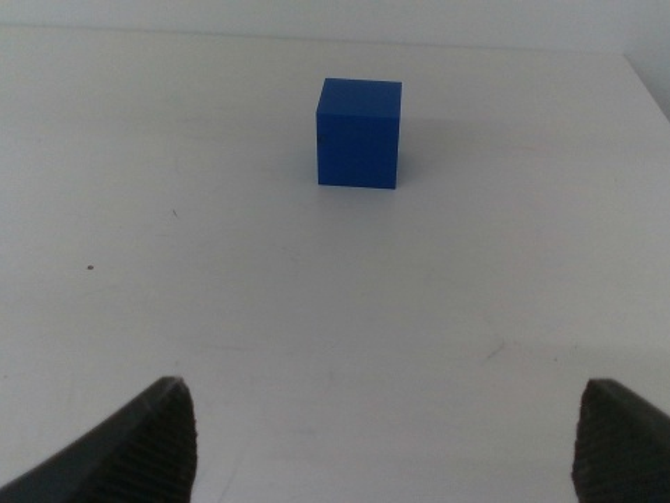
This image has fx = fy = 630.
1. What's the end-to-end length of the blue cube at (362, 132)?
~7.2cm
